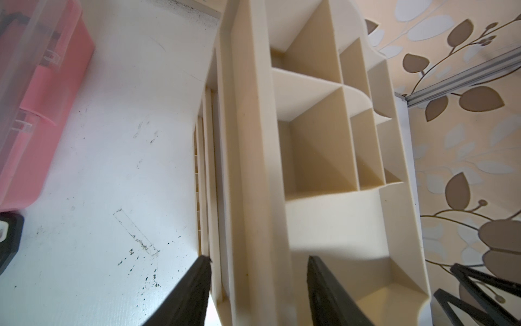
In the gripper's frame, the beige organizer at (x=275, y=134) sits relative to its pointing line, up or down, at 6 centimeters up.
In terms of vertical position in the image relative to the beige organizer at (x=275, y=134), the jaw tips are further down.
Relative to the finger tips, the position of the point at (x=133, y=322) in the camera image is lower.
